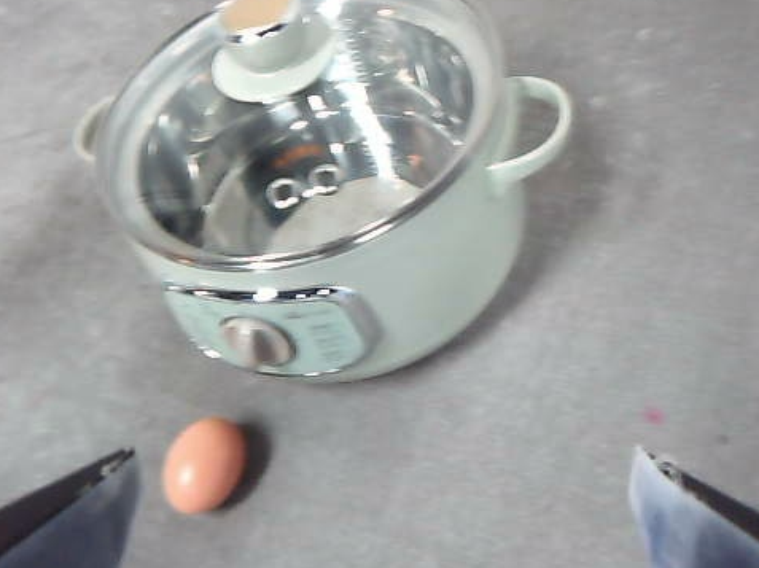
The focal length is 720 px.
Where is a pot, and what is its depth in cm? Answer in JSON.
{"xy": [406, 277], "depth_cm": 37.1}
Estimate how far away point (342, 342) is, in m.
0.383
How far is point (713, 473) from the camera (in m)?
0.380
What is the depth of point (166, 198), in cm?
43.7
